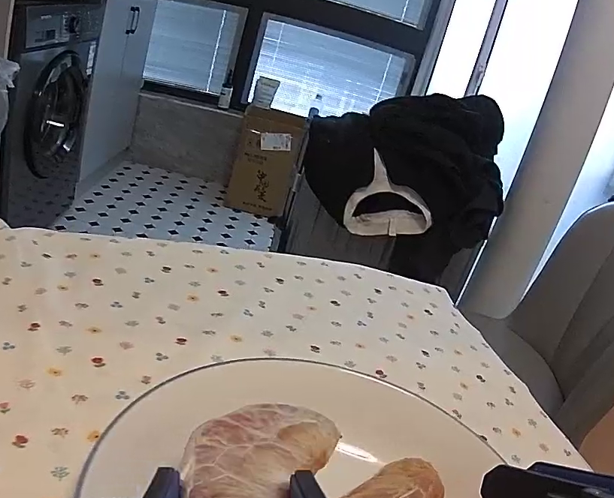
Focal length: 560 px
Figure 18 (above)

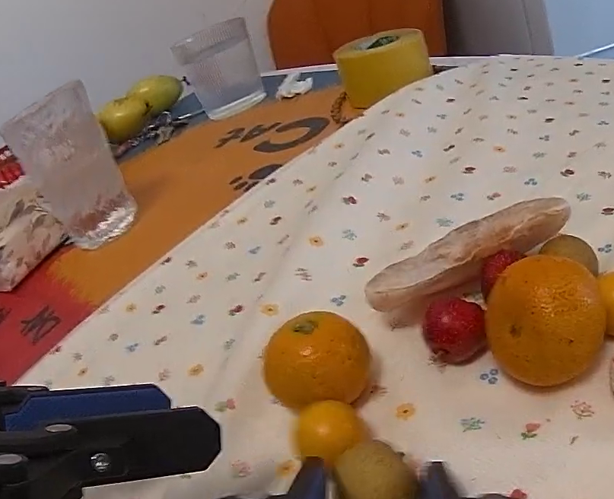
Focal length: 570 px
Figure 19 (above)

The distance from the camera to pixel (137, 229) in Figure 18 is 2.03 meters.
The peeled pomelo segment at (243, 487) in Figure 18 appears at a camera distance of 0.14 meters.
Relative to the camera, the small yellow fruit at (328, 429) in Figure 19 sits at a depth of 0.17 meters.
